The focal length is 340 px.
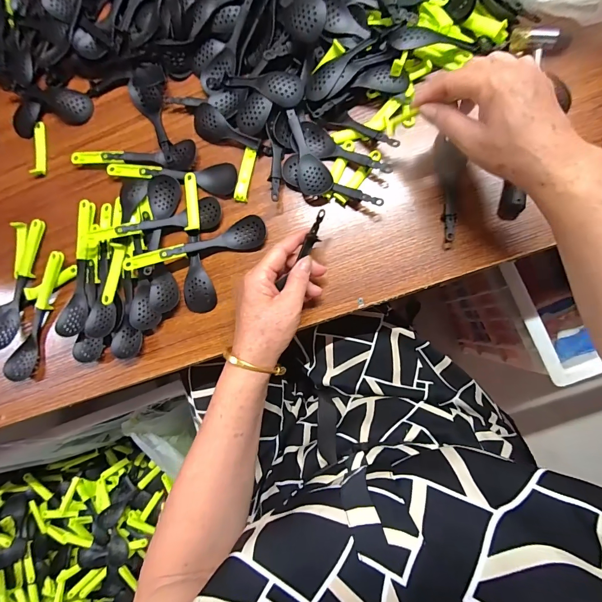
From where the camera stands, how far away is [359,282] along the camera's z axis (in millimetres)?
403

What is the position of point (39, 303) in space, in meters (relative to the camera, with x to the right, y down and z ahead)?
(-0.344, 0.003, 0.445)

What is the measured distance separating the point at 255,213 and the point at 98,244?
0.211 metres

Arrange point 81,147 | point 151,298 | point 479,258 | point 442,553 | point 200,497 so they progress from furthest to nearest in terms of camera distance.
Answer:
point 81,147 → point 151,298 → point 479,258 → point 200,497 → point 442,553

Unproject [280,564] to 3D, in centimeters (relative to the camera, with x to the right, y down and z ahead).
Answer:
(-1.3, 16.6, 21.3)

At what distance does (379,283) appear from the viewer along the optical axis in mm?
399

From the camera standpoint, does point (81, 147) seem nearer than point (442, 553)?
No

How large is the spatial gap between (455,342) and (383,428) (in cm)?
74.6

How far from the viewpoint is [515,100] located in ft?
0.886

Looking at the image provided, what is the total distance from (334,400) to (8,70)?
2.121 feet

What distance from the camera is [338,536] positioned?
216 millimetres

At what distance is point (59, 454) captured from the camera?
72.3 centimetres

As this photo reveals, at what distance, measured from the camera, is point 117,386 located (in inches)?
17.46

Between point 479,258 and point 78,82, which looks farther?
point 78,82

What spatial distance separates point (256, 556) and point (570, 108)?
0.533m

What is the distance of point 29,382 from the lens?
45.2 cm

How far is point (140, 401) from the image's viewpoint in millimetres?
680

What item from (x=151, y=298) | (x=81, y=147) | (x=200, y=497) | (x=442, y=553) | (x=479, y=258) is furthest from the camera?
(x=81, y=147)

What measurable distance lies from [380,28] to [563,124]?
0.826 ft

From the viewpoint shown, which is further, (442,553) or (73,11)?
(73,11)

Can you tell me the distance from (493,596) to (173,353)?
37.3cm

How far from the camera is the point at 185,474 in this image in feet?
1.045

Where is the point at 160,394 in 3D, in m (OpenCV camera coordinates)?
(-0.285, 0.189, 0.687)
